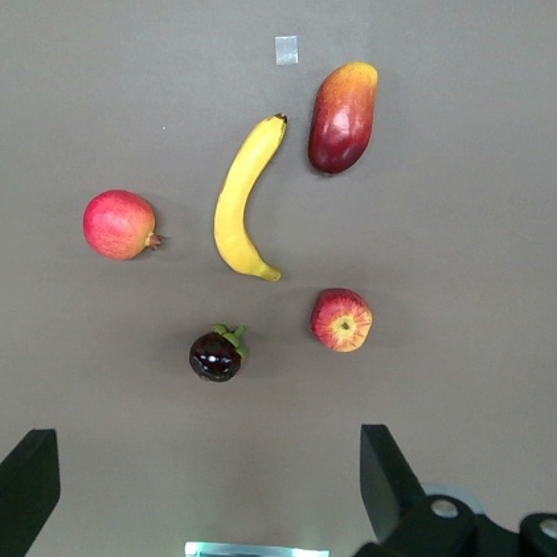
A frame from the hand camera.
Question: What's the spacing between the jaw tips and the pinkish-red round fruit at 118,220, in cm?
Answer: about 41.0 cm

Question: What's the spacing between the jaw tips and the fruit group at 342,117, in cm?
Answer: about 42.5 cm

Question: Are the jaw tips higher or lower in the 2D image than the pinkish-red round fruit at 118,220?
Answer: lower

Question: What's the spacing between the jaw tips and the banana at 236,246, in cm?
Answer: about 41.8 cm

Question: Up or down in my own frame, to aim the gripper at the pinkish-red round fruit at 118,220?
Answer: up

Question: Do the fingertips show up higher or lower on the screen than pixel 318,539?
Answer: higher

